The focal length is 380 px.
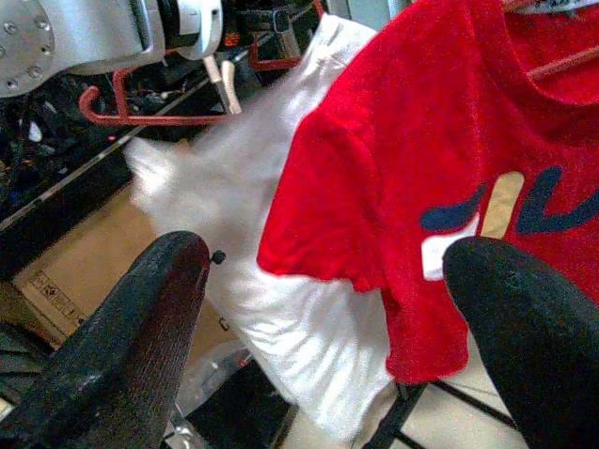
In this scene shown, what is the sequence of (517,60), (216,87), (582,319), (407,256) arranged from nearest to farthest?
1. (582,319)
2. (517,60)
3. (407,256)
4. (216,87)

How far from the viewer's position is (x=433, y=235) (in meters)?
0.331

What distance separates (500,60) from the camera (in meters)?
0.248

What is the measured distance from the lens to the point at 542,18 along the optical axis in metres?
0.250

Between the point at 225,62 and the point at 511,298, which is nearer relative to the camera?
the point at 511,298

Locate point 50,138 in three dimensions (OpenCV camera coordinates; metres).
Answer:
(-0.511, -0.176, 0.767)

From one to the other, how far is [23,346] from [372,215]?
2.376 ft

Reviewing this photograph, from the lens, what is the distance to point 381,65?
9.86 inches

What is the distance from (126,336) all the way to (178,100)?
87.5 cm

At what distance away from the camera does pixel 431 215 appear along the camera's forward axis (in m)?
0.320

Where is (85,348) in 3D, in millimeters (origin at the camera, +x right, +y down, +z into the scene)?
(-34, 20, 60)

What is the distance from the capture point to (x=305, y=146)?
27.1cm

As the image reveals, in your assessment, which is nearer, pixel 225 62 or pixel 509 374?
pixel 509 374

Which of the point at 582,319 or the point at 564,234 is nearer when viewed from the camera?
the point at 582,319

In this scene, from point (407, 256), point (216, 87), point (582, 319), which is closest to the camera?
point (582, 319)

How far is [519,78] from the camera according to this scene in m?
0.252

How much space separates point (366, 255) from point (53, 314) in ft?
2.109

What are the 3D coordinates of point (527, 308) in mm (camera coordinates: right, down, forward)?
(42, 16, 71)

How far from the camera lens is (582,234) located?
0.341 m

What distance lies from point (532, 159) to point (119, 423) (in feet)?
1.083

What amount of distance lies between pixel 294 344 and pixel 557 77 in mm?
410

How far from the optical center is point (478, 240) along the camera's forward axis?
0.093 meters
